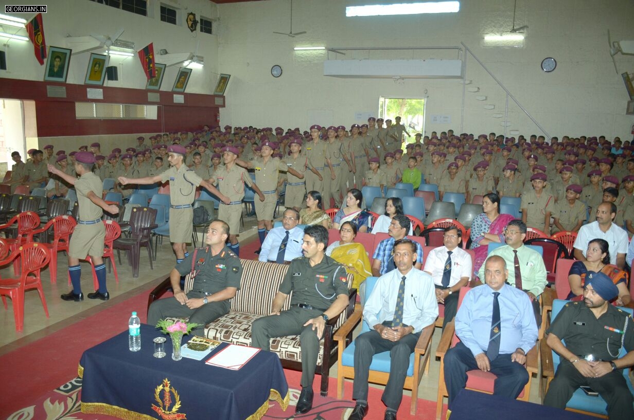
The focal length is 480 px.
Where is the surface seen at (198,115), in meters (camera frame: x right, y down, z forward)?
(-4.70, -3.76, 18.86)

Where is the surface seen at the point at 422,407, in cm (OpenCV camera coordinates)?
(81, 152, 366)

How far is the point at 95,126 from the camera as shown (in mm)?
14273

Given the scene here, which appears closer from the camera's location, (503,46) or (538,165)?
(538,165)

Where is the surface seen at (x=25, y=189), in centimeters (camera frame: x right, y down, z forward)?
(-530, -37, 865)

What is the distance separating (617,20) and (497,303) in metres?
14.7

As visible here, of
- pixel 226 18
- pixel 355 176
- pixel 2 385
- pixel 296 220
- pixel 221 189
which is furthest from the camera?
pixel 226 18

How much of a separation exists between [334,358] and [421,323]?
2.48ft

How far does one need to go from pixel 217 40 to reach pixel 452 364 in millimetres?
18864

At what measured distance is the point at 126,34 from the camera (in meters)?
15.1

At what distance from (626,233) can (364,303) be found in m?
3.07

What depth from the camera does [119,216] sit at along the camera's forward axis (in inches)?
287

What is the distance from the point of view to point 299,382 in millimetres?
4016

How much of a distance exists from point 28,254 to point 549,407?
15.9ft

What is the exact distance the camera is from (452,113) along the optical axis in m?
16.5

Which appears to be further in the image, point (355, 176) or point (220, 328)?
point (355, 176)

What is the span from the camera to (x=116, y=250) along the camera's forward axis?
8008 millimetres

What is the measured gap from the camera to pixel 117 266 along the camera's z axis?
7035mm

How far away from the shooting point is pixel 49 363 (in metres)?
4.19

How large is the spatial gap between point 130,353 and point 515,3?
16.0m

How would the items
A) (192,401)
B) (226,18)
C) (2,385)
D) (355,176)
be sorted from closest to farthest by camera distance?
(192,401) < (2,385) < (355,176) < (226,18)

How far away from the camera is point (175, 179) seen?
613 cm

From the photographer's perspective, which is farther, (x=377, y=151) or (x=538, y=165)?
(x=377, y=151)
